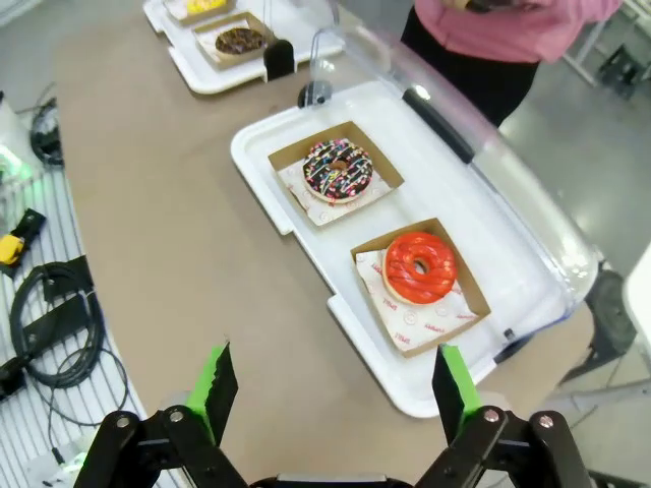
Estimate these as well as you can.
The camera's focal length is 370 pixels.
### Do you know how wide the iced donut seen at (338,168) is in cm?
The iced donut seen at (338,168) is approximately 9.0 centimetres in width.

